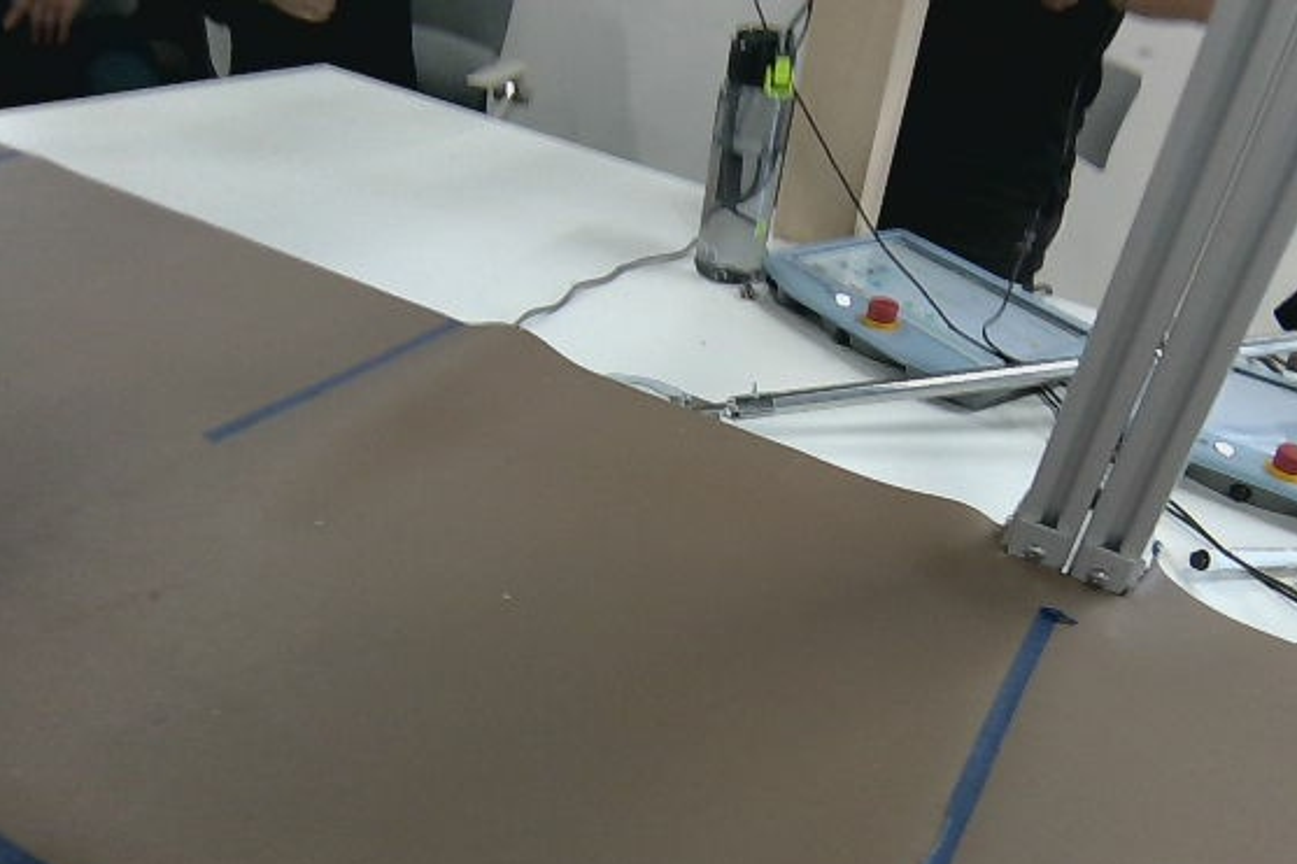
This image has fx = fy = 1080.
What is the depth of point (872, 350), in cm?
96.4
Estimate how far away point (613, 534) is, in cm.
52.0
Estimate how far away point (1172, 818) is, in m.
0.425
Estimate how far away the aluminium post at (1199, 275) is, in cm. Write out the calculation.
Physical size ≈ 5.8 cm
Endpoints: (1127, 242), (1258, 302)
Size in the image = √((1258 - 1127)² + (302 - 242)²) = 144 px
Distance from the camera = focal length · physical size / size in the image = 1080 · 5.8 / 144 = 43.5 cm
